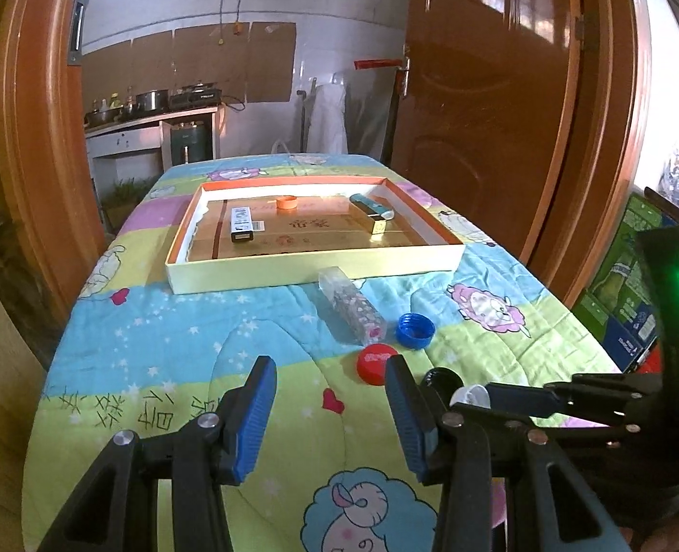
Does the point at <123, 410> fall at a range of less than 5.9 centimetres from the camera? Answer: no
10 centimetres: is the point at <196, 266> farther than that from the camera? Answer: yes
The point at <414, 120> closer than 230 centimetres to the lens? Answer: yes
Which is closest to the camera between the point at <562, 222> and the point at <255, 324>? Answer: the point at <255, 324>
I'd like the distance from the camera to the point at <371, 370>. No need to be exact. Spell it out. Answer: nineteen centimetres
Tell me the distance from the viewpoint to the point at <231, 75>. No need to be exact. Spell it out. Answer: one hundred sixty-five centimetres
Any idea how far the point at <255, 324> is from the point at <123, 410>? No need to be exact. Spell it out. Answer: twelve centimetres
